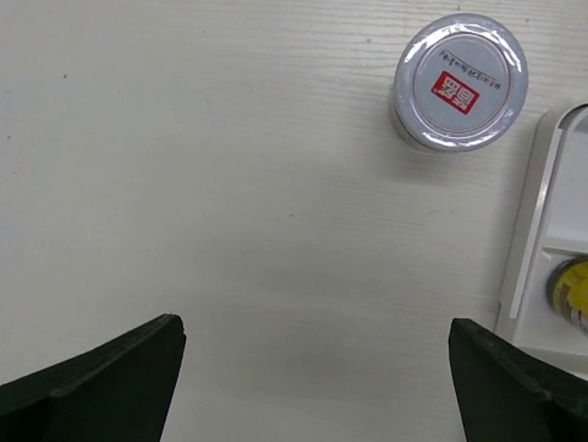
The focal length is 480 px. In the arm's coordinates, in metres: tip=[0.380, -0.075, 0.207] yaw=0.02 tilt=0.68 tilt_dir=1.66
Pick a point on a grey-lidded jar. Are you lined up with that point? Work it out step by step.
Grey-lidded jar: pixel (460, 78)
Spot straight below the gripper: (341, 239)
Offset right in the image ≈ 0.060 m
Offset up in the image ≈ 0.090 m
Image right, in the arm's axes = (cos(yaw), sin(yaw)) = (cos(0.02), sin(0.02)) = (1.000, 0.020)
Image up, in the arm's axes = (-sin(yaw), cos(yaw)) = (-0.020, 1.000)
Move = offset right · image right + offset up · image up = 0.060 · (1.000, 0.020) + 0.090 · (-0.020, 1.000) = (0.058, 0.091) m
New position = tip + move = (0.380, -0.075) + (0.058, 0.091) = (0.438, 0.016) m
Length of the move = √(0.058² + 0.091²) = 0.108 m
Lined up (within 0.02 m)? 0.108 ≥ 0.02, so no
